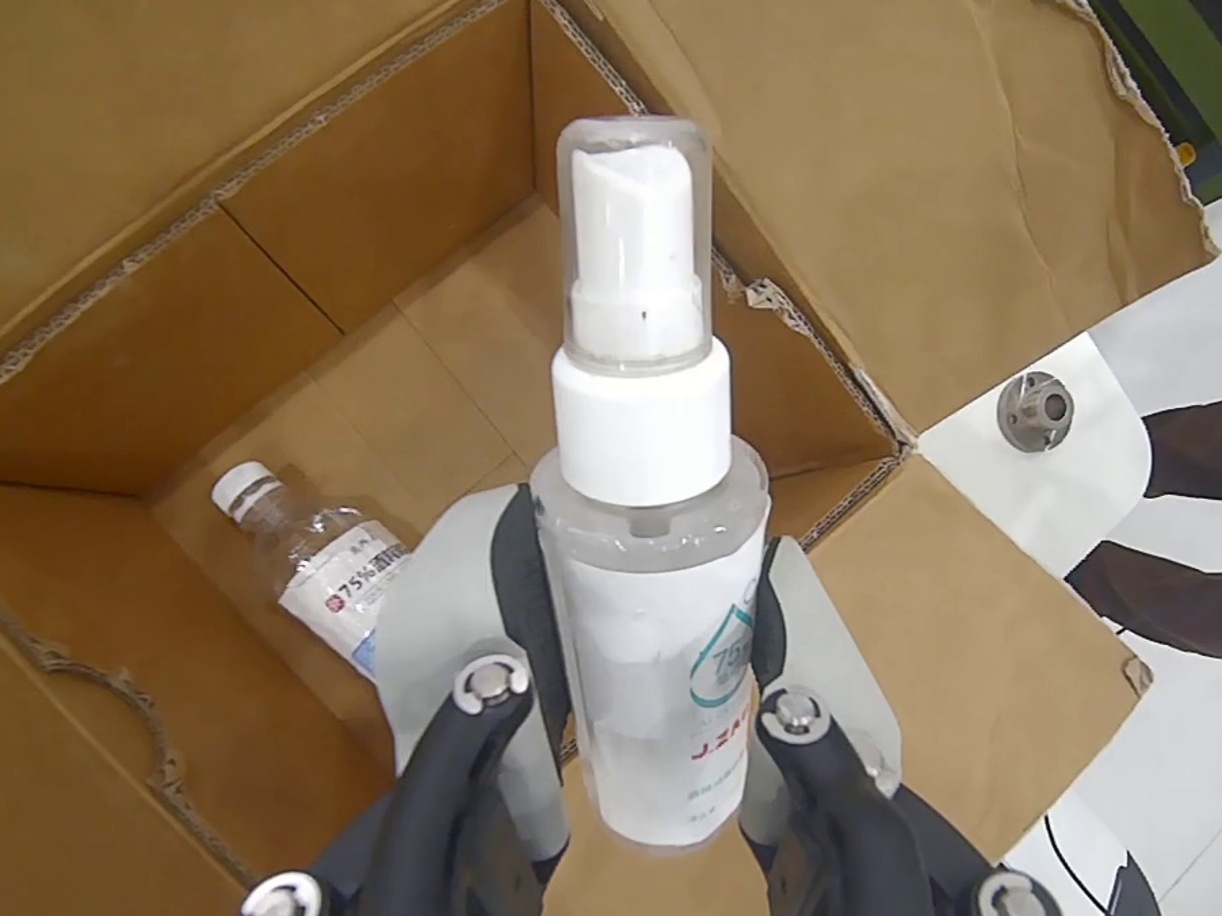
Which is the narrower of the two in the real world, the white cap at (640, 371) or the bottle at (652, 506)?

white cap

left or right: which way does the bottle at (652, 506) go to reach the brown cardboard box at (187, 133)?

left

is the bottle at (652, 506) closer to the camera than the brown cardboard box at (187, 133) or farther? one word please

closer

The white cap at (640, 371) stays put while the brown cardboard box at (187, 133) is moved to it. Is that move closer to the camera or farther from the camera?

closer

